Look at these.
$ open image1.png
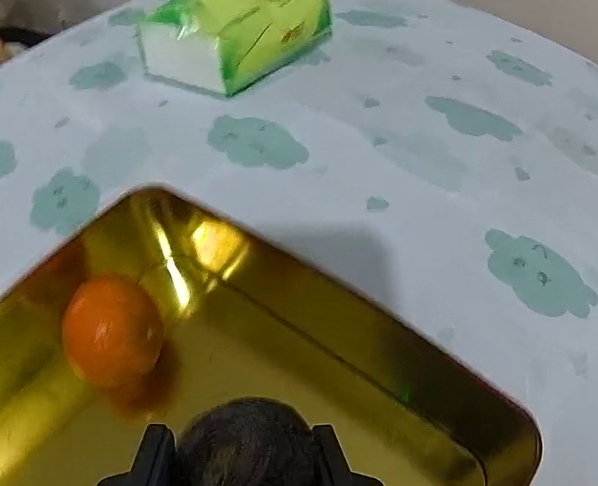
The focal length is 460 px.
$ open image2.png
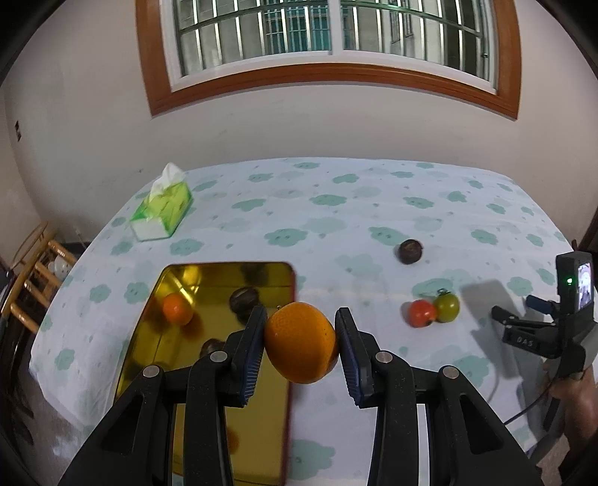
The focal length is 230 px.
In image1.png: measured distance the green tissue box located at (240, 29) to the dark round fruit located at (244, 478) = 0.288 m
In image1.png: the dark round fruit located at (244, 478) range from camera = 0.096 m
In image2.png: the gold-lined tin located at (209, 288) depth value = 0.297 m
